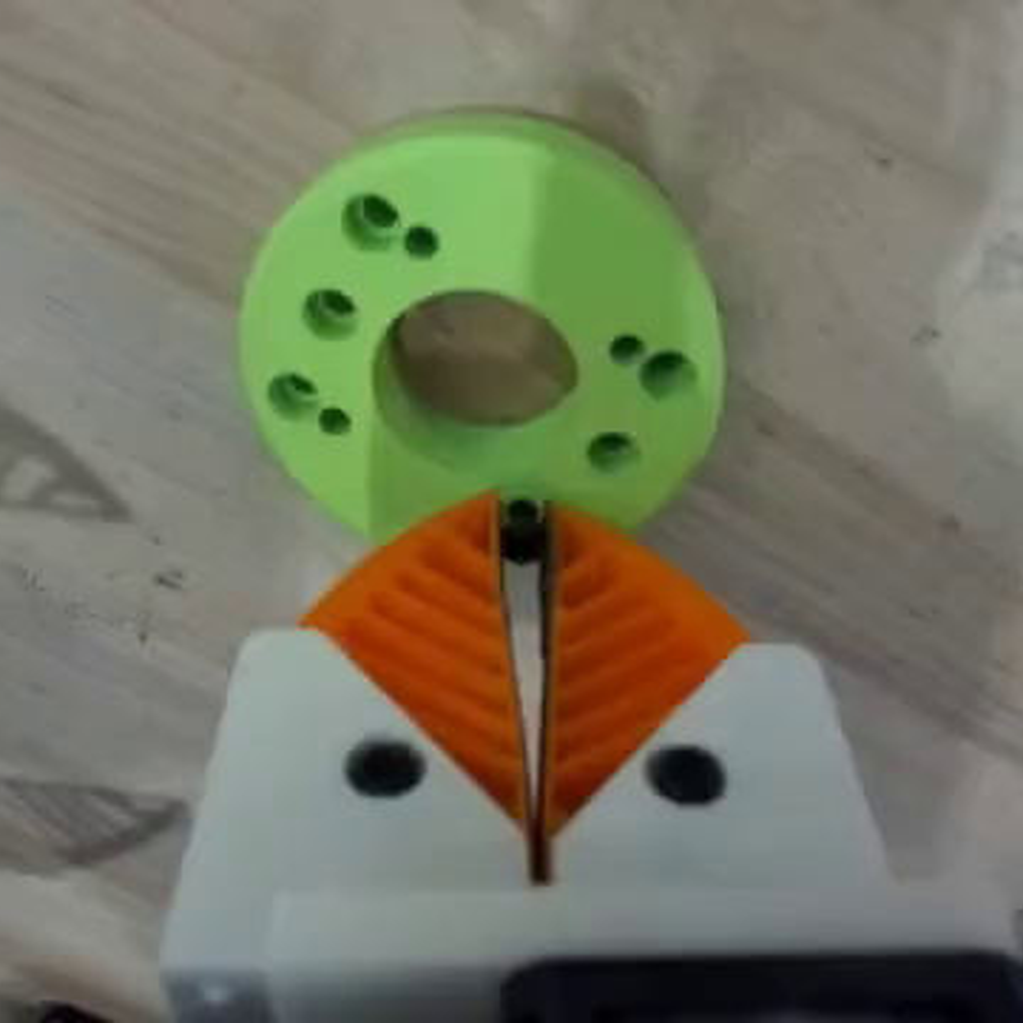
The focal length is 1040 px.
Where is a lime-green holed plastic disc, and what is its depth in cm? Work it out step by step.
Location: (478, 203)
Edges: (244, 336), (718, 309)
Size in the image = sqrt((718 - 244)^2 + (336 - 309)^2) = 475 px
Real size ≈ 8.7 cm
Distance = focal length * real size / size in the image = 1040 * 8.7 / 475 = 19.0 cm
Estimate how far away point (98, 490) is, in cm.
23.3
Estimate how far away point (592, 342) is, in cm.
19.0
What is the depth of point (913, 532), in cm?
21.9
